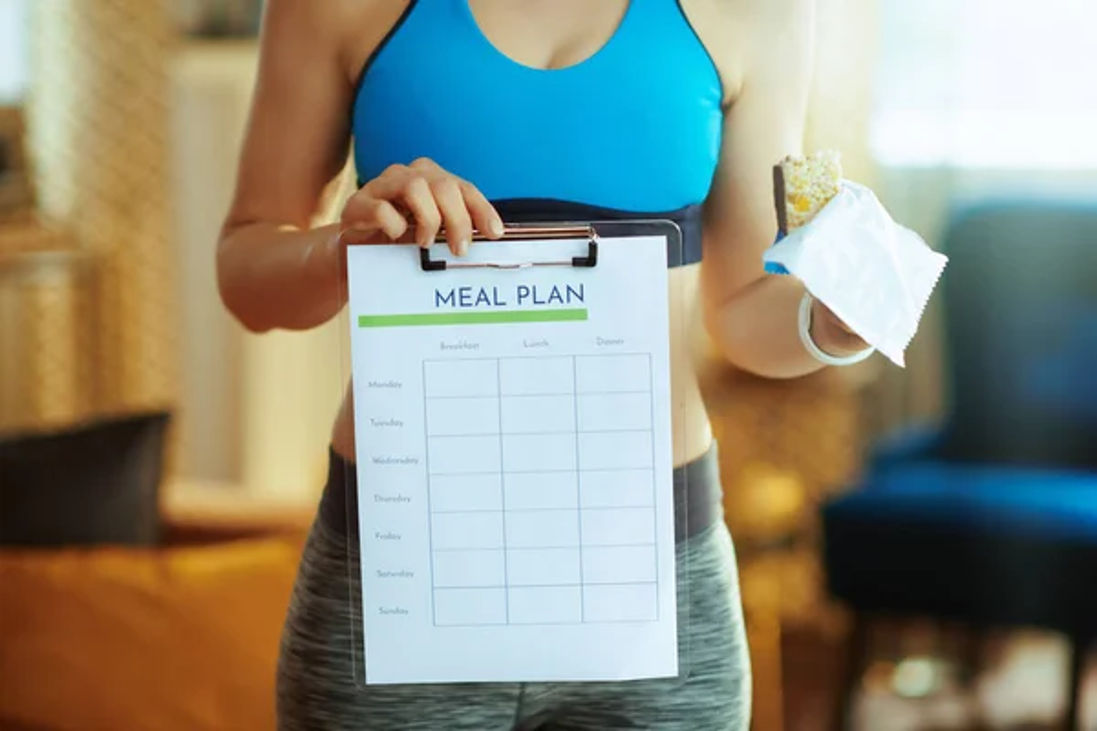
Determine the length of the clipboard located at <516, 457>. Use m.
0.32 meters

is the clipboard located at <516, 457> over 0.1 meters wide
Yes

Give me the longest visible dimension of the metal clip on clipboard located at <523, 236>. Use m.
0.12 meters

Ignore everything else; how wide is the white bar wrapper in m?
0.07 meters

What distance separates the metal clip on clipboard located at <523, 236> from the camera in m?
1.51 meters

What distance is the clipboard located at <516, 457> from the camera at in m?
1.53 meters

